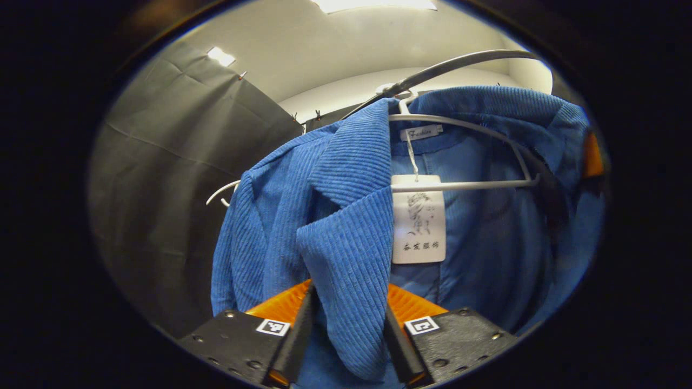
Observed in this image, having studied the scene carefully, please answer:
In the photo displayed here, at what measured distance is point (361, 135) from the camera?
12.8 centimetres

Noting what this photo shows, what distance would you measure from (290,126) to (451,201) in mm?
1112

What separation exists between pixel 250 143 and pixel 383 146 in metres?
0.80

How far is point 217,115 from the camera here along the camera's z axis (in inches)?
20.02

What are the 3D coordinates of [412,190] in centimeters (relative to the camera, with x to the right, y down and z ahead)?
(5.4, -0.6, 13.2)

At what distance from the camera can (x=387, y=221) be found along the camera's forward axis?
0.325 feet

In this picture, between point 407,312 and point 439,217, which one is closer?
point 407,312

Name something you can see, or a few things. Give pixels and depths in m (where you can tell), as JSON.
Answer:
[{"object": "white paper tag", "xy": [418, 219], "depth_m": 0.143}, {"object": "blue corduroy jacket", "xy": [346, 254], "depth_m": 0.088}, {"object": "white hanger", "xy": [465, 185]}]

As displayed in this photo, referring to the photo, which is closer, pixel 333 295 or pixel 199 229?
pixel 333 295

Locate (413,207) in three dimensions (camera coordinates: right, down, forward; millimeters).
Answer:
(60, 10, 145)

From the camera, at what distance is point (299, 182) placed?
0.14 m

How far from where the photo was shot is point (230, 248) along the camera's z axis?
143 mm

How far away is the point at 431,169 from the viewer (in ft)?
0.51

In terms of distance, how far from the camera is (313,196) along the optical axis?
13.2cm

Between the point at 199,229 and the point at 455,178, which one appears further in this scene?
the point at 199,229

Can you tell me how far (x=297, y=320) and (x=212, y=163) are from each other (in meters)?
0.70

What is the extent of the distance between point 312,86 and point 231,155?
185.2 cm

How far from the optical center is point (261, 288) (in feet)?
0.41
